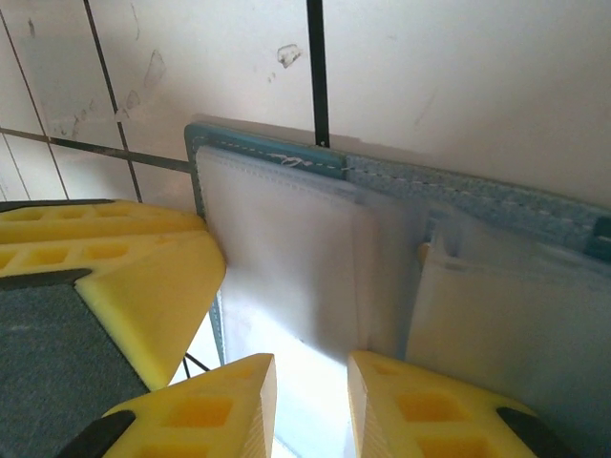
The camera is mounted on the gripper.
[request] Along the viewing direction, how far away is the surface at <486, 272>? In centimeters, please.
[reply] Roughly 6.6 cm.
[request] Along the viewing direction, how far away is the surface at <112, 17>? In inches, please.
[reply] Approximately 4.7 in.
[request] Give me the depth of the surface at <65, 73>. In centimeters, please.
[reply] The depth is 16.1 cm.
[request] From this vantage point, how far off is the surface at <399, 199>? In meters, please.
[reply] It's 0.072 m away.
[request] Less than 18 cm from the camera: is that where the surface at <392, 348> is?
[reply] Yes.
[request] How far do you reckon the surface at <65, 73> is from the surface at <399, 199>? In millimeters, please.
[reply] About 162 mm apart.
